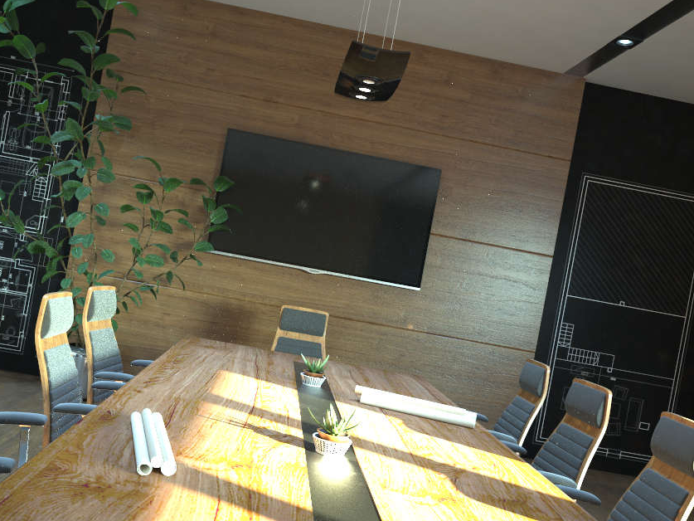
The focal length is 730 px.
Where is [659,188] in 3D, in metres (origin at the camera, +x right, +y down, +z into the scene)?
(3.07, -0.70, 7.31)

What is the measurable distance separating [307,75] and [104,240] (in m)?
2.43

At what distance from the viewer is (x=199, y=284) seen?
680cm

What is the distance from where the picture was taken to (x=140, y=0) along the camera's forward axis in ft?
22.2

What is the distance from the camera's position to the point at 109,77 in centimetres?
673

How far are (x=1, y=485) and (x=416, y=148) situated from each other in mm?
5671

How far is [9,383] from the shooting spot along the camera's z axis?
625cm

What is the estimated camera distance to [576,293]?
7.23 meters

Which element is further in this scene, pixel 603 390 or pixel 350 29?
pixel 350 29

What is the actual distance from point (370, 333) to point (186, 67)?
301 centimetres

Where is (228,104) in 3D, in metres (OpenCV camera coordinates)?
(-1.10, -1.44, 6.83)

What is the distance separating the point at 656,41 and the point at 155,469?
212 inches

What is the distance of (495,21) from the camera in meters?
6.11

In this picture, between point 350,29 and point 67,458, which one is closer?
point 67,458

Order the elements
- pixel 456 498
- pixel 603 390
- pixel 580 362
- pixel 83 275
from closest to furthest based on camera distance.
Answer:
pixel 456 498, pixel 603 390, pixel 83 275, pixel 580 362

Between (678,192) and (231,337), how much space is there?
180 inches

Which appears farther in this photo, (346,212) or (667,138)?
(667,138)

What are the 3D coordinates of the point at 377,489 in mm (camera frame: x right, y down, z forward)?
(98, 734, 2349)

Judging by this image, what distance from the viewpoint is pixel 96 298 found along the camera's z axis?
4.25 metres

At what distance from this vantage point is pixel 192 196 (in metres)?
6.80

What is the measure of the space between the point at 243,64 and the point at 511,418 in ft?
13.3

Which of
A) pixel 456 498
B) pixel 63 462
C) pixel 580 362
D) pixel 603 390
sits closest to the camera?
pixel 63 462

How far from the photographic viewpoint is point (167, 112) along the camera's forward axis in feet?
22.2
